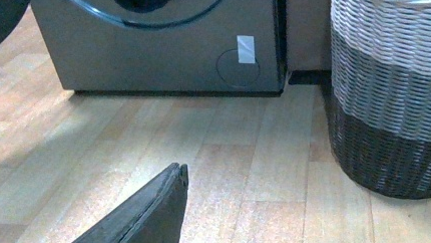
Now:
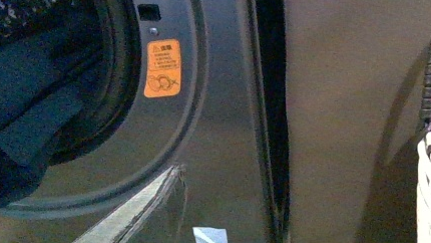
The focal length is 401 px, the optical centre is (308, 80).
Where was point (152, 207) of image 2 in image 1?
on the gripper
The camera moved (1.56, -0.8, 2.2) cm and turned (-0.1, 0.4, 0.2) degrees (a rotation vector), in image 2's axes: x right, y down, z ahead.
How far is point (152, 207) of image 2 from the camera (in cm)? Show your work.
In image 1: it moves with the camera, so can't triangulate
Depth by eye ≈ 8.4 cm
